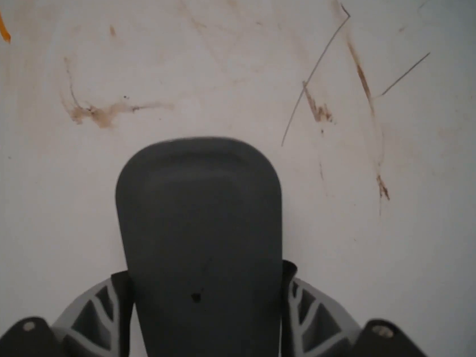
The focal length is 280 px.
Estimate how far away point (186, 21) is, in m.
0.095
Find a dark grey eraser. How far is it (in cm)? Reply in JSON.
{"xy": [199, 241], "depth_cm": 9.4}
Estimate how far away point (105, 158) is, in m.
0.113
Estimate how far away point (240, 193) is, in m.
0.088
